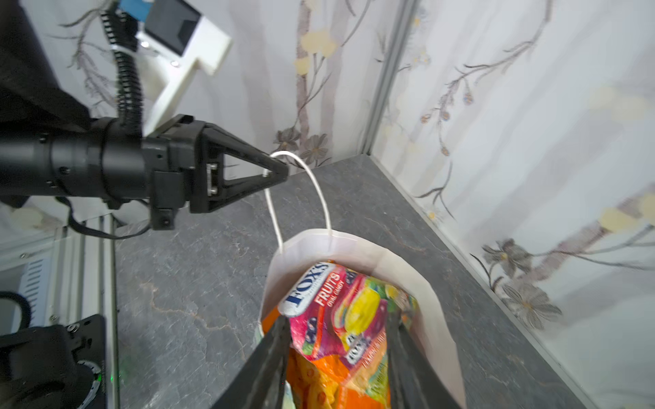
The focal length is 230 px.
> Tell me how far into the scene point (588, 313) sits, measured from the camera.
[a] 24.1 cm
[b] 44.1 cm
[b] 44.1 cm
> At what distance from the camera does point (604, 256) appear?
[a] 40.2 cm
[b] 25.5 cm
[a] 40.2 cm
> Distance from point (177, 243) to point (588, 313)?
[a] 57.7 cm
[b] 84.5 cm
[b] 84.5 cm
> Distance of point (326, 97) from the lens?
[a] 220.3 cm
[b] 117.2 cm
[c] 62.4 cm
[c] 62.4 cm
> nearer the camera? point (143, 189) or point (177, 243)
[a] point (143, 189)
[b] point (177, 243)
[a] point (143, 189)
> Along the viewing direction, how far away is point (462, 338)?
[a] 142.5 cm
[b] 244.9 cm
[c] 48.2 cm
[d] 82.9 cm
[c] 48.2 cm
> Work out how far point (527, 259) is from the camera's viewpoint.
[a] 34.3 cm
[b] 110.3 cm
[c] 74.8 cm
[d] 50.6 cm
[d] 50.6 cm
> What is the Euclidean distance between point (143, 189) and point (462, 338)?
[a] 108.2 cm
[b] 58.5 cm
[b] 58.5 cm
